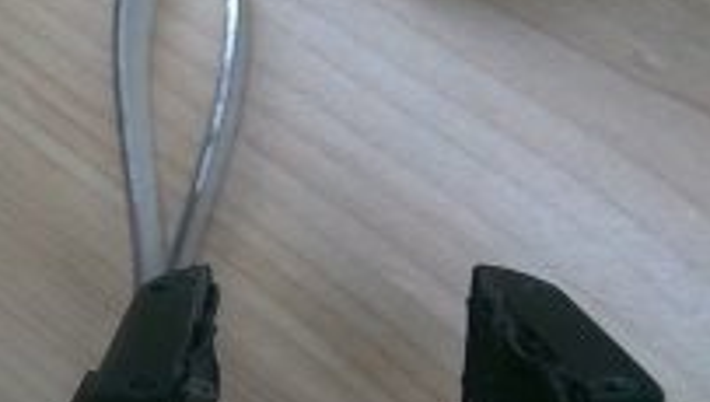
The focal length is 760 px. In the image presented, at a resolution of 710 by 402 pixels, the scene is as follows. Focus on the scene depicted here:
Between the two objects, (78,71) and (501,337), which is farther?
(78,71)

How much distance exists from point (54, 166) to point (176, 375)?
0.258 feet

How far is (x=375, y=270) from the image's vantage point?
137 millimetres

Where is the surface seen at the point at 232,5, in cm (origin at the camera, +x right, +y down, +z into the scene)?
(-2.3, -3.5, 14.1)

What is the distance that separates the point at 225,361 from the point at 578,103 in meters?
0.078

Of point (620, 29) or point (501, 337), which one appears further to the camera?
point (620, 29)

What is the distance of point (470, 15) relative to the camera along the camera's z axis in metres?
0.143

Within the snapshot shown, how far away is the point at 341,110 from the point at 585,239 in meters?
0.049

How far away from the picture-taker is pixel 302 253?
0.450 ft

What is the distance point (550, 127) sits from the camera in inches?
5.52

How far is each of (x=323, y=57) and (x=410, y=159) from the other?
24mm

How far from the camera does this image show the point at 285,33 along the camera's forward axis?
14.2 cm

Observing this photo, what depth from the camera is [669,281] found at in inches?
5.39

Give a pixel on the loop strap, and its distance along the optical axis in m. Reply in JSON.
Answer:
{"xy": [180, 61], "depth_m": 0.141}

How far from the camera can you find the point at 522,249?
5.42 inches

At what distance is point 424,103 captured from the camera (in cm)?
14.1

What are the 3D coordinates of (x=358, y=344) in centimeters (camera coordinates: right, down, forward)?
(0.0, 2.6, 13.5)
